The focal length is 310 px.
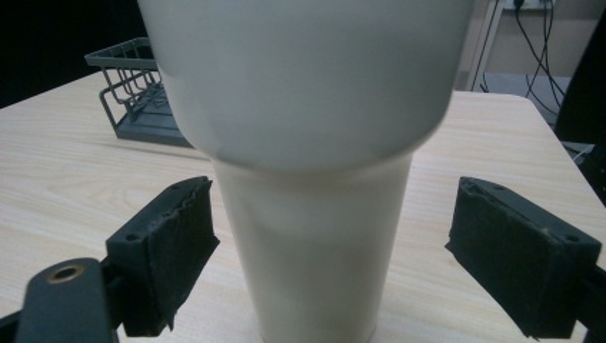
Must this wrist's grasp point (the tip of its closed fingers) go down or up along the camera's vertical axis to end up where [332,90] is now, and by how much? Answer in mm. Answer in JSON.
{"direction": "up", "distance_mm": 25}

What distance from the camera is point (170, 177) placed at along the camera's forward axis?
32.9 cm

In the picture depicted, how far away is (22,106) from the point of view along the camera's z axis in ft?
1.686

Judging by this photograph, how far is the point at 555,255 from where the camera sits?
6.2cm

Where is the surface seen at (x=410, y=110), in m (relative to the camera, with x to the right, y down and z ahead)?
(0.028, -0.016, 0.081)

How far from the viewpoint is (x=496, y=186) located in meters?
0.087

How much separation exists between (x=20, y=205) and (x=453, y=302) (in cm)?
39.4

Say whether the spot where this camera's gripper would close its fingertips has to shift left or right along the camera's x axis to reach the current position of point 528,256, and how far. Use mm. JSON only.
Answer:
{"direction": "right", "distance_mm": 41}

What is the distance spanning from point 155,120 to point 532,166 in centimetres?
44.0

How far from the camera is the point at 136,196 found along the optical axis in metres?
0.307

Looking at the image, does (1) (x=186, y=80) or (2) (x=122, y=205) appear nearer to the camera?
(1) (x=186, y=80)

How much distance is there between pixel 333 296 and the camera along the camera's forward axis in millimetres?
130

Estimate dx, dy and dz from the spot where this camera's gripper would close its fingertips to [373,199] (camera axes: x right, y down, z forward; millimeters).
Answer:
(15, 3, -8)

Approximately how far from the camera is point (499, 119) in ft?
1.323

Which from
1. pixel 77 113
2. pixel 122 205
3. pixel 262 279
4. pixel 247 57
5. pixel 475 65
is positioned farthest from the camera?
pixel 475 65

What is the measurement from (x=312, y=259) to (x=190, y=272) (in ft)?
0.151

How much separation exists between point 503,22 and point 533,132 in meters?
1.256

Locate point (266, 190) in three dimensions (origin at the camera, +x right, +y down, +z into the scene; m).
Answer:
(-0.011, 0.006, 0.097)

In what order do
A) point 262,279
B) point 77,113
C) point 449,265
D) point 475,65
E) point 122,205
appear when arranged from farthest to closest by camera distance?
1. point 475,65
2. point 77,113
3. point 122,205
4. point 449,265
5. point 262,279

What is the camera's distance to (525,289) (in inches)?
2.75

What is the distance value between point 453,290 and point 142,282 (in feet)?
0.676

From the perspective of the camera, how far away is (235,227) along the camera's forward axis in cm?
10.6

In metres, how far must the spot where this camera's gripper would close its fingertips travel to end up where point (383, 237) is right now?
0.033

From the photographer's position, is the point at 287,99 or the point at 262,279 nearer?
the point at 287,99

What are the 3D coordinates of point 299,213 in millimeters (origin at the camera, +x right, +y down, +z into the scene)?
(-1, 14, 101)

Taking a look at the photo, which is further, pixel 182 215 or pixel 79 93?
pixel 79 93

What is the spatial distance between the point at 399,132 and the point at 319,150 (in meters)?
0.022
